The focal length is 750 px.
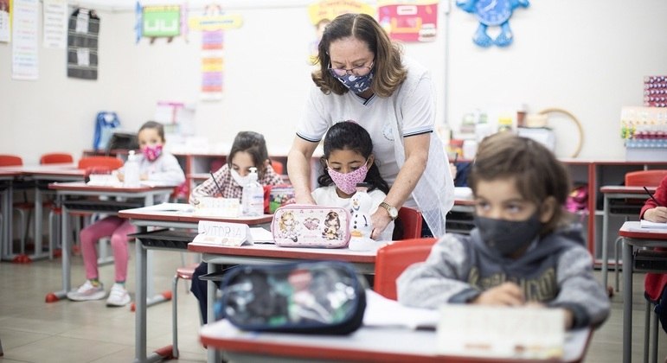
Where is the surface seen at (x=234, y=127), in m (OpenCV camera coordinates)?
(-1.03, -0.57, 7.82)

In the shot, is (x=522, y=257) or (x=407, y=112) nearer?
(x=522, y=257)

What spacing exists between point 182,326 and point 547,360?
3.38 metres

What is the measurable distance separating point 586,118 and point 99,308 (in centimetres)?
441

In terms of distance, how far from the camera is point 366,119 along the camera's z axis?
2.79m

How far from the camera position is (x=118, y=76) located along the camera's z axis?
8227 mm

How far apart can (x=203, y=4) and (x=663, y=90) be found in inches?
180

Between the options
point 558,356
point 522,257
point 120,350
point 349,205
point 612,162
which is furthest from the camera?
point 612,162

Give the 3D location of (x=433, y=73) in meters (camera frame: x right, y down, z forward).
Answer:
(0.94, -1.02, 6.98)

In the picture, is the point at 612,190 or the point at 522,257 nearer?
the point at 522,257

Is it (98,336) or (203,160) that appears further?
(203,160)

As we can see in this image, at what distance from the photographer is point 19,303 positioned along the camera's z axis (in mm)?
4770

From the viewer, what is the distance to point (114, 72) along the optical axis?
8.20m

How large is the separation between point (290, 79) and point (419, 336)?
6446 mm

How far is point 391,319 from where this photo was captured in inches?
54.4

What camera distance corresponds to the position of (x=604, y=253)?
5090 millimetres

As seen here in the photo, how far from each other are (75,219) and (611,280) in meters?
4.83

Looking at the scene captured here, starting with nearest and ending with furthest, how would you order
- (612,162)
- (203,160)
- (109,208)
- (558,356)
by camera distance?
(558,356) → (109,208) → (612,162) → (203,160)

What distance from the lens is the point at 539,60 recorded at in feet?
22.0

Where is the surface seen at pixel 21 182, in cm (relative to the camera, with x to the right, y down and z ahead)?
(-263, 1, 629)

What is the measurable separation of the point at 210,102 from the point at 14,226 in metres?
2.29

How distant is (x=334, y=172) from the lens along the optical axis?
2809mm

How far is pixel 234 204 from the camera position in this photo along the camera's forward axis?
3.48 metres
